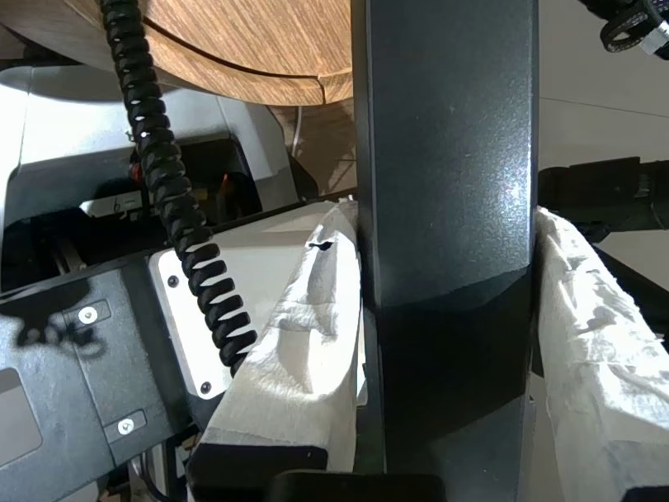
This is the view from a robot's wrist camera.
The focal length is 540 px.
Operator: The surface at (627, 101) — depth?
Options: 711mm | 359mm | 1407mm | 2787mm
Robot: 711mm
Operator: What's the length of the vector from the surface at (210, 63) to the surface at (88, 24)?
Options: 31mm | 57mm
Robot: 57mm
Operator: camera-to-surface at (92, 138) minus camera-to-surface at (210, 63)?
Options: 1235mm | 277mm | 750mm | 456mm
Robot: 277mm
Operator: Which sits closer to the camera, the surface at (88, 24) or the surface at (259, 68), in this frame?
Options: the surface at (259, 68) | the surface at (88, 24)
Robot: the surface at (88, 24)
